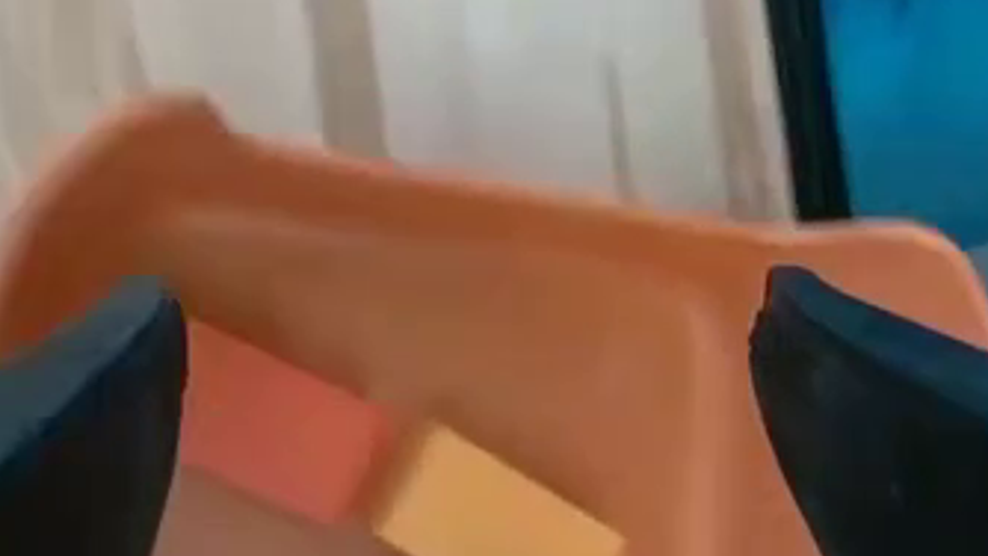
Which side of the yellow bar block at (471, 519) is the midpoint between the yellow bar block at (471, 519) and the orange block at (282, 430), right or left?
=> left
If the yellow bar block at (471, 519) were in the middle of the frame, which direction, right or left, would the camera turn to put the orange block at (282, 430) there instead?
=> left
